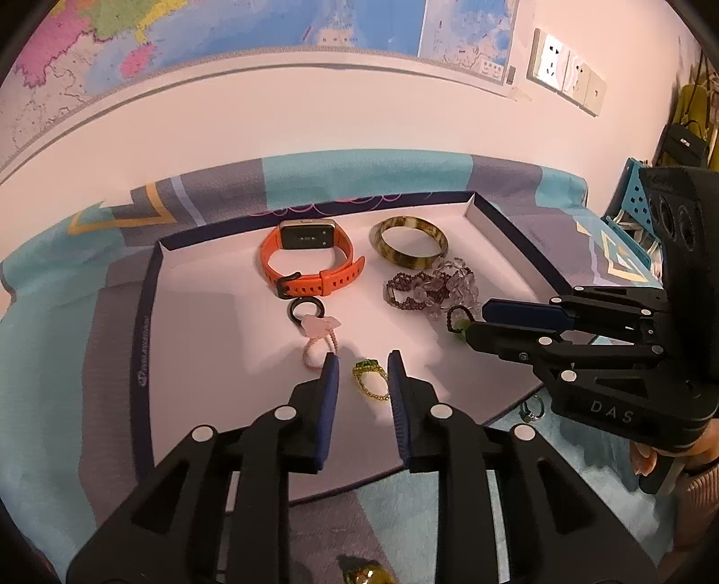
### More than 140 millimeters between the camera and the point at (397, 252)? Yes or no?
yes

### What depth does the camera see the point at (381, 307) at? Use millimeters.
about 182 millimeters

### For this image, determine the depth of the point at (184, 287). Use millimeters.
about 172 millimeters

### Let me know whether the orange watch at (310, 260) is farther from the camera than 100 millimeters. Yes or no?
yes

### How far away does the point at (329, 332) sit from the point where this was shot? Use millimeters.
about 158 millimeters

